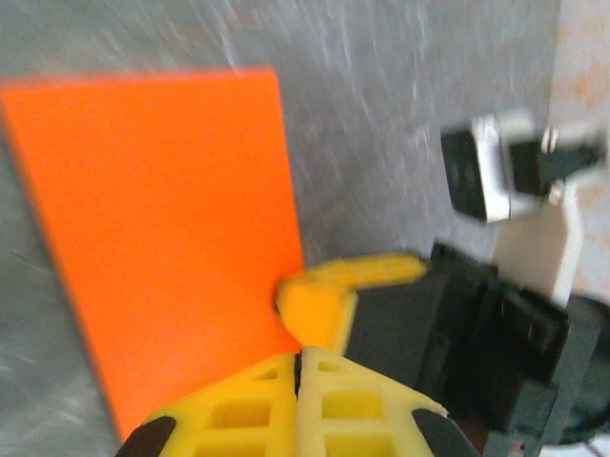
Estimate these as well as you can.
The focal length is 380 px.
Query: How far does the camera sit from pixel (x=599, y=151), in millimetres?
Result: 132 mm
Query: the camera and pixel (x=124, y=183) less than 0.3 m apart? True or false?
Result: true
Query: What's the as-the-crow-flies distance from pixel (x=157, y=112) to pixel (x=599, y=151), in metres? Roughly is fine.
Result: 0.15 m
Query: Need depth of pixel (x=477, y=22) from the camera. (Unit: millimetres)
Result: 284 mm
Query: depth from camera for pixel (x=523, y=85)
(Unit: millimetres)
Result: 391 mm
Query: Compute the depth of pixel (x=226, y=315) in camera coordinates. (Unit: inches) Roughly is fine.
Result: 6 in
